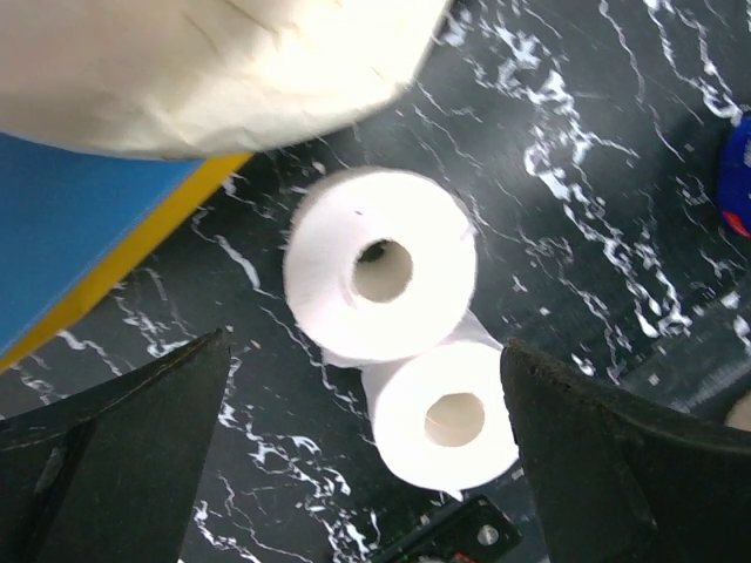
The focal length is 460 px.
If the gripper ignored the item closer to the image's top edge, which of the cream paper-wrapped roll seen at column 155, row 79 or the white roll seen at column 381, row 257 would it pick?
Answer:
The white roll.
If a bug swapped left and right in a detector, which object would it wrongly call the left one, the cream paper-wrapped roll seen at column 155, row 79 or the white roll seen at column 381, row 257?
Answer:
The white roll.
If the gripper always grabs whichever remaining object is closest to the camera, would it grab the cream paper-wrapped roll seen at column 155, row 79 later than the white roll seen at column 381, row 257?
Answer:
No.
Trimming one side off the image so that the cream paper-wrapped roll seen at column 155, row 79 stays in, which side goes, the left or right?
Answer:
Right.
